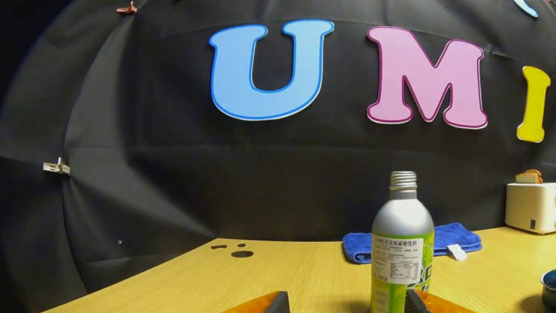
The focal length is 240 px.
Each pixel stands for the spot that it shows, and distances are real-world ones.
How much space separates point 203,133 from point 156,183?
0.711 feet

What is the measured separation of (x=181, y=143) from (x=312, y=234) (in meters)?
0.450

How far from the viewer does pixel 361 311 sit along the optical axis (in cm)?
22.8

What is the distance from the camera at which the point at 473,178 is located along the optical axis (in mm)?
504

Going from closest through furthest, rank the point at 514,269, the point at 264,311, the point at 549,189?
the point at 264,311
the point at 514,269
the point at 549,189

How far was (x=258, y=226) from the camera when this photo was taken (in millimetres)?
621

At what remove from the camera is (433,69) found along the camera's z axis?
489 mm

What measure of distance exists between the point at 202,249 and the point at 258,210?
203 millimetres

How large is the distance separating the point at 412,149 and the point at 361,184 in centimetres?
16.8

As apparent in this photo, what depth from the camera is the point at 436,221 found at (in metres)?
0.534

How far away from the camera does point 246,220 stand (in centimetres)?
62.4

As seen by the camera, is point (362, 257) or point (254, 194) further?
point (254, 194)

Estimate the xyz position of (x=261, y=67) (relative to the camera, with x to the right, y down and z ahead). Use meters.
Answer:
(-0.054, -0.255, 0.576)

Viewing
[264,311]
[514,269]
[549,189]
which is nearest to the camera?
[264,311]

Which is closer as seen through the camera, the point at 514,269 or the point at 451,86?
the point at 514,269

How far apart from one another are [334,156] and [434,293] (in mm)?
406

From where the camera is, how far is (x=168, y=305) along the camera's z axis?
0.882 feet

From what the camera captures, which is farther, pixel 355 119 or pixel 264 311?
pixel 355 119

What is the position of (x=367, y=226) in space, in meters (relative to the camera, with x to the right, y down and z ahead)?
(0.229, 0.207, 0.564)

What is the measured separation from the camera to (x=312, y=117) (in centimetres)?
56.1

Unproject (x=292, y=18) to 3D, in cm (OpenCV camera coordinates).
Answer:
(0.6, -43.2, 56.2)

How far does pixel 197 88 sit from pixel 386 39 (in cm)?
51.5

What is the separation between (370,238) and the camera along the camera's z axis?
0.503 metres
